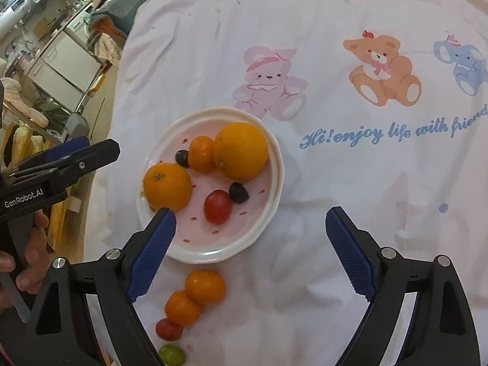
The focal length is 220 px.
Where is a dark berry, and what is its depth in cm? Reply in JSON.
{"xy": [238, 194], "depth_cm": 23.4}
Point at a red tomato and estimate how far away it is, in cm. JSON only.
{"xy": [217, 207], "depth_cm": 22.5}
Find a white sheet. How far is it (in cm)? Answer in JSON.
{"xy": [291, 311], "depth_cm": 16.4}
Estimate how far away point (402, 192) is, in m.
0.17
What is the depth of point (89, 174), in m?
1.23
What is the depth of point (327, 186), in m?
0.21
